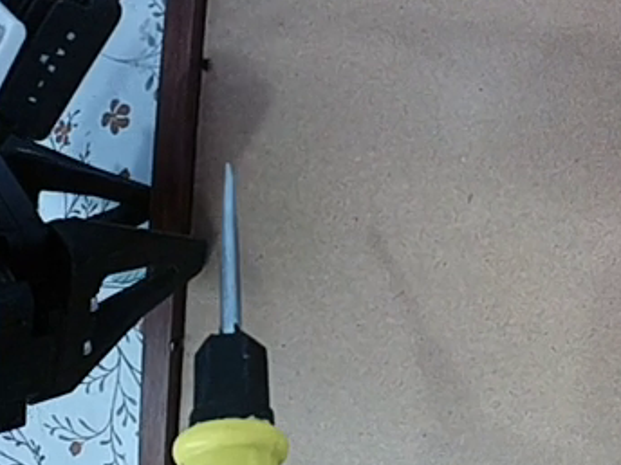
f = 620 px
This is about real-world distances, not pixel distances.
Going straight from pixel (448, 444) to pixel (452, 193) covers 90mm.
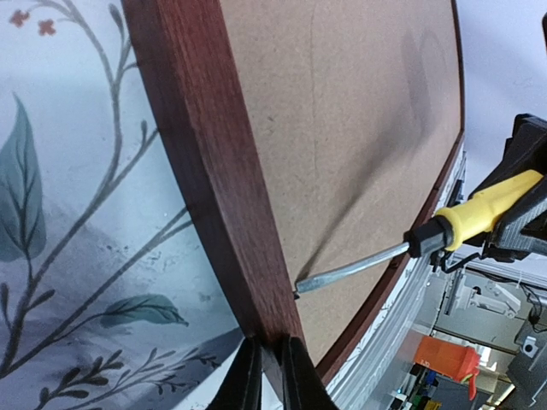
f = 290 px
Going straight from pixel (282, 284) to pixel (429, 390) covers 3742mm.
